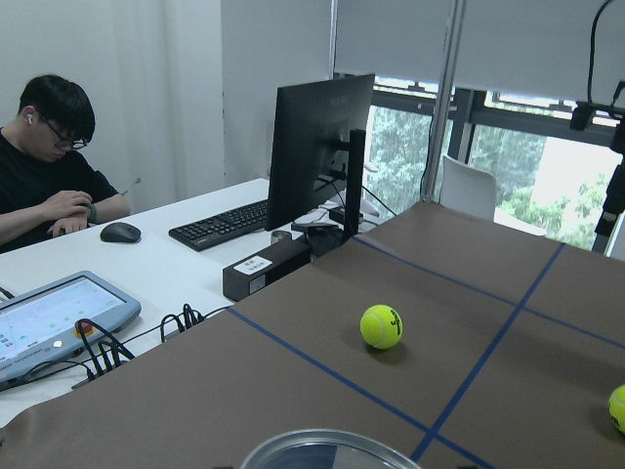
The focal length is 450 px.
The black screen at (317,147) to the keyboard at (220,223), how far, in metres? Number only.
0.345
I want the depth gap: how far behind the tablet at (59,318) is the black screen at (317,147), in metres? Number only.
0.256
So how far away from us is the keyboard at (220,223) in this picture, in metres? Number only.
1.226
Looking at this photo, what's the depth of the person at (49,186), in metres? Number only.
1.369
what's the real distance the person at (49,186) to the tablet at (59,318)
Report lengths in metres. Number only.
0.695
